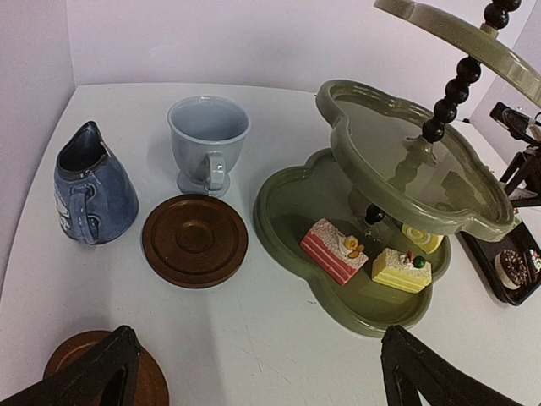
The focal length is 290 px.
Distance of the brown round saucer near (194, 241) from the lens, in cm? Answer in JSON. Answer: {"estimate_cm": 28.6}
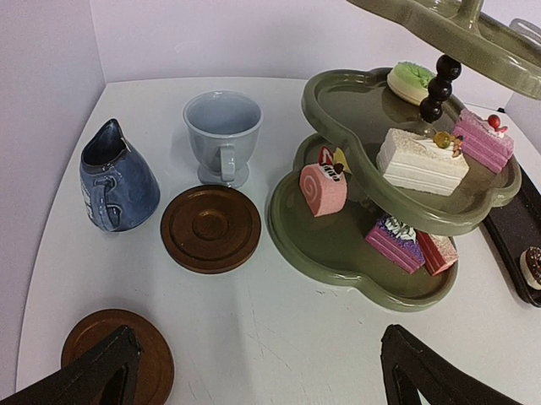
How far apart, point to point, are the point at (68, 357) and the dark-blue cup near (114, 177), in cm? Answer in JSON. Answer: {"estimate_cm": 18.1}
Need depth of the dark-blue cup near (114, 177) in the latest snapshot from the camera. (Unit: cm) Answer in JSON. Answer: {"estimate_cm": 25.3}
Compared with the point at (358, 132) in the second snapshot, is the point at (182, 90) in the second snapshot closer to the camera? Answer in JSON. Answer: {"estimate": false}
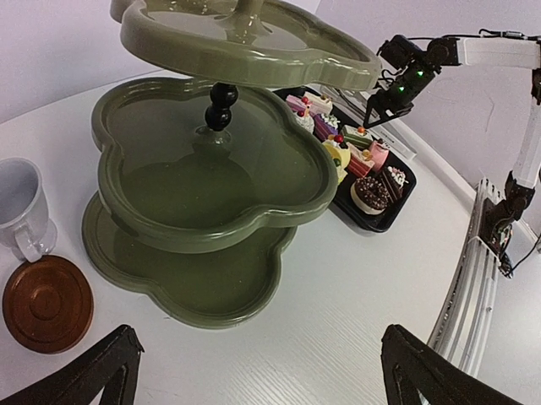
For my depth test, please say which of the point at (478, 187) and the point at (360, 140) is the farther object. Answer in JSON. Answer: {"estimate": "point at (478, 187)"}
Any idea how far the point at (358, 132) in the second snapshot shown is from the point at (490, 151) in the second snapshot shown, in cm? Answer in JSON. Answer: {"estimate_cm": 14.1}
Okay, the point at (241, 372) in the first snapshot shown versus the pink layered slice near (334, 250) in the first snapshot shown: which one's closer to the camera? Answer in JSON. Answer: {"estimate": "point at (241, 372) in the first snapshot shown"}
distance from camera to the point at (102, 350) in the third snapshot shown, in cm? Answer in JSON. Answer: {"estimate_cm": 7.1}
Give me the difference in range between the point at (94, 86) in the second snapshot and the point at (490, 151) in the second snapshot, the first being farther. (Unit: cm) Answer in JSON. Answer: {"estimate_cm": 23.1}
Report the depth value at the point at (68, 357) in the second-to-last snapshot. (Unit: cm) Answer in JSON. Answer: {"estimate_cm": 19.4}
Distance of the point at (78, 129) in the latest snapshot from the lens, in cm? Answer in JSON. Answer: {"estimate_cm": 38.9}
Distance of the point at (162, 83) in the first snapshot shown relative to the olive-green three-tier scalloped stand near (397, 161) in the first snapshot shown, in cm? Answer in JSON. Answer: {"estimate_cm": 44.2}
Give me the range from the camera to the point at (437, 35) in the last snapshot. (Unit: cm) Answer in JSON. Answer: {"estimate_cm": 60.8}
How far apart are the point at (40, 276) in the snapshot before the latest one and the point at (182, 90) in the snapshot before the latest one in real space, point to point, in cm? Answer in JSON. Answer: {"estimate_cm": 38.7}
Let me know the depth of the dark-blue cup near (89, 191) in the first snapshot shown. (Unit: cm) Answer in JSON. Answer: {"estimate_cm": 22.1}
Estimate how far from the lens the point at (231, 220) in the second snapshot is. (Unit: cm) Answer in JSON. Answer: {"estimate_cm": 31.3}
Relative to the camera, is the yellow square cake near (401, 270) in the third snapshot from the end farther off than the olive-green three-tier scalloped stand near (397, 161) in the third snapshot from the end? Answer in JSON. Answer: {"estimate": true}
